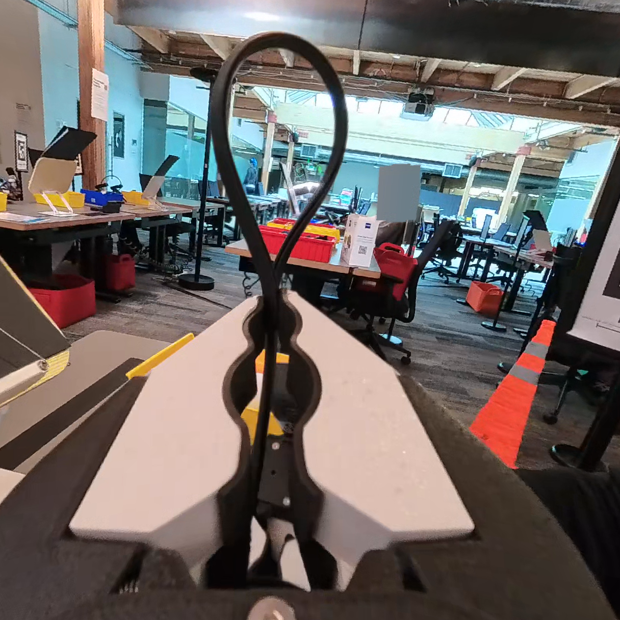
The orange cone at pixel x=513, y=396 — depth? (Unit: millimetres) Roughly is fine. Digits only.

1867

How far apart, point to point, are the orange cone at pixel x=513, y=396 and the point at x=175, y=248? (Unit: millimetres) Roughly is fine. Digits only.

4032

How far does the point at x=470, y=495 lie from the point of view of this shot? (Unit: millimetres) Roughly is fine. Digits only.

69

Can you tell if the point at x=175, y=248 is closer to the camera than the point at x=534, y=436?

Nope.

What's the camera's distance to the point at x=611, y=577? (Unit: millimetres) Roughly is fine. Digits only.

372

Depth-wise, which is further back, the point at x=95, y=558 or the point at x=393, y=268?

point at x=393, y=268

